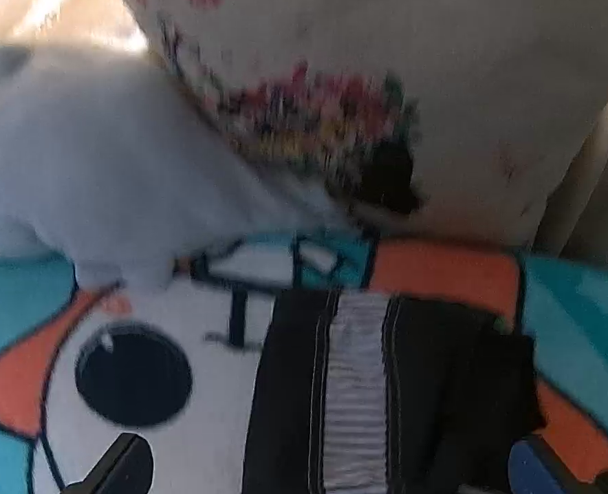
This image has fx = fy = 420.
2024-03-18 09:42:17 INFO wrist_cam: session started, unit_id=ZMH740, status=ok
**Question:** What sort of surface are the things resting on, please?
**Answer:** They are resting on a soft fabric surface with a colorful, cartoon-like print.

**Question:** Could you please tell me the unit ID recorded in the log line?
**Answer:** ZMH740

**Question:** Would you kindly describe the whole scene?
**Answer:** A dark folded garment with a lighter striped band lies on a colorful printed fabric in teal, orange and white. Behind it are a pale pillow with a multicolored print and a soft white plush-like object. The tips of a gripper show at the bottom edge, and the lighting is fairly dim.

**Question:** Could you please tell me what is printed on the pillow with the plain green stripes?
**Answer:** The pillow has a floral-looking print, not green stripes.

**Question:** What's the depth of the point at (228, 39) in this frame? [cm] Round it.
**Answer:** 24 cm

